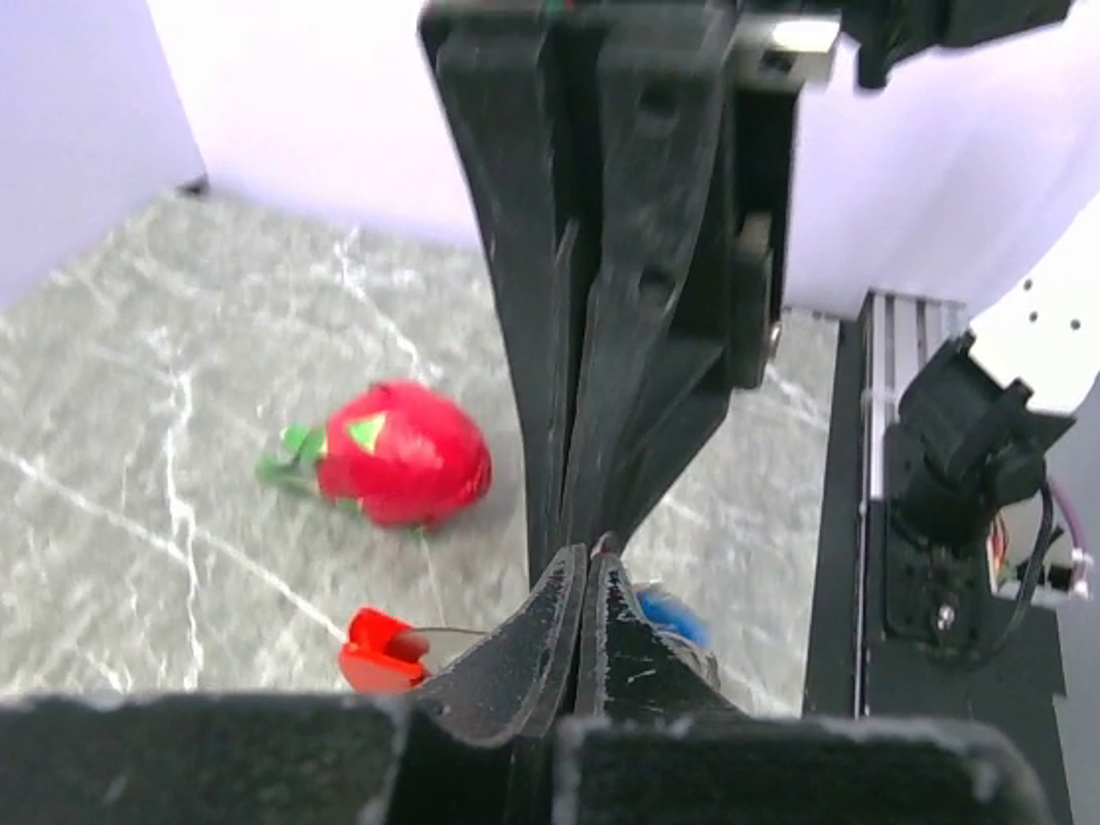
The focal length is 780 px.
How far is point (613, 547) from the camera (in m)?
0.173
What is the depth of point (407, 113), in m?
0.729
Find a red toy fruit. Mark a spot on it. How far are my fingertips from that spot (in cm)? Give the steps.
Where the fingertips would meet: pixel (592, 570), depth ≈ 14.9 cm
Red toy fruit: pixel (399, 452), depth ≈ 46.1 cm
Ahead = object depth - fingertip depth = 46.1 - 14.9 = 31.2 cm
Right of the fingertips ≈ -12.7 cm
Down from the fingertips ≈ -3.3 cm
Total distance = √(ahead² + right² + down²) = √(31.2² + (-12.7)² + (-3.3)²) = 33.8 cm
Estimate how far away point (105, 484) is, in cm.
53.6
